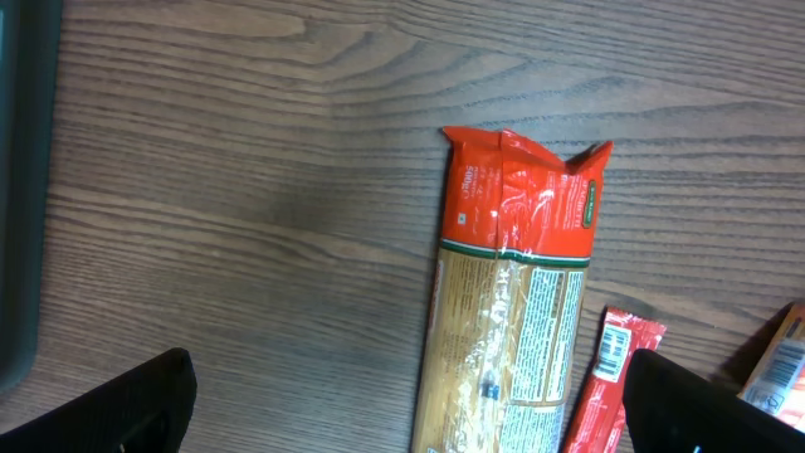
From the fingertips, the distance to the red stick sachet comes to 20.4 cm.
